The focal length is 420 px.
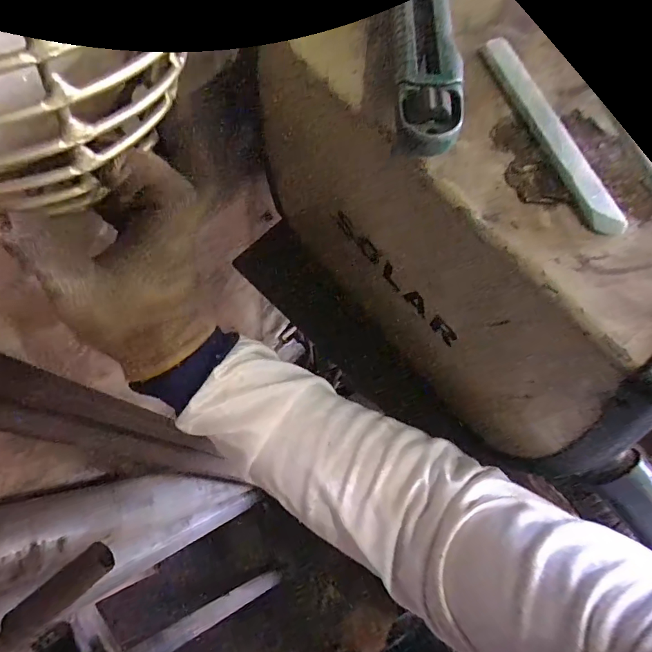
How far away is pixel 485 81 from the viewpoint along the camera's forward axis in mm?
217

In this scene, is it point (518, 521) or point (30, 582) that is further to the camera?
point (30, 582)

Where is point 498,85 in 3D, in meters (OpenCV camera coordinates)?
(0.088, -0.123, 0.215)

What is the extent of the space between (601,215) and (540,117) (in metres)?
0.06

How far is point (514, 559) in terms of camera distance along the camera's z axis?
22.4 cm

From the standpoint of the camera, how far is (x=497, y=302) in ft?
0.74

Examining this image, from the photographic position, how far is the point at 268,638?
1082mm

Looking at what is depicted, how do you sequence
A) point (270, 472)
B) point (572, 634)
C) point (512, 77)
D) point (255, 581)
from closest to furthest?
point (572, 634), point (512, 77), point (270, 472), point (255, 581)

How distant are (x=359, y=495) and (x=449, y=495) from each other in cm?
5.7

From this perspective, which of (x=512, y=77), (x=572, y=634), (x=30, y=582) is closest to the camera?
(x=572, y=634)

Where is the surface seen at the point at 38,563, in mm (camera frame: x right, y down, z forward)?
(-324, 268, 475)

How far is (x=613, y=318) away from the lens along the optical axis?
17.5 cm

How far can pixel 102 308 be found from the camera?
0.771 ft

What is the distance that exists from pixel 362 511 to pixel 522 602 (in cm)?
10.0

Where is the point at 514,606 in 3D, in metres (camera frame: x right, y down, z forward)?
(0.094, 0.140, 0.211)

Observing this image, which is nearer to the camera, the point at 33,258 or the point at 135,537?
the point at 33,258

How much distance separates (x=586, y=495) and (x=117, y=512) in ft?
1.87

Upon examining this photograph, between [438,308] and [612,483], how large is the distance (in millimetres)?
158

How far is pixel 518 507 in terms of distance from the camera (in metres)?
0.25

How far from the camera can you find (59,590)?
16.06 inches

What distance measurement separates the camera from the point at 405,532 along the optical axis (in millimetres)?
268

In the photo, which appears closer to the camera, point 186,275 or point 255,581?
point 186,275

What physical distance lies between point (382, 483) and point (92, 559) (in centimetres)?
33.5
